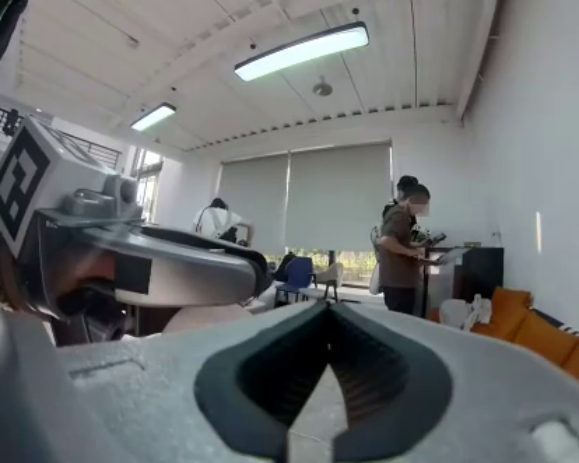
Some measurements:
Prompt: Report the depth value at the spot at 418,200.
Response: ~151 cm

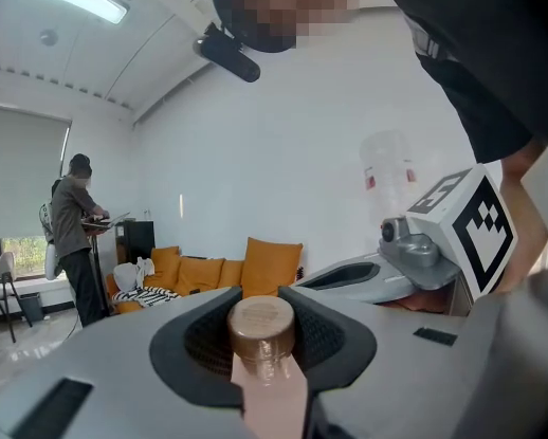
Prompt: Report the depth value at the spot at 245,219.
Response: ~126 cm

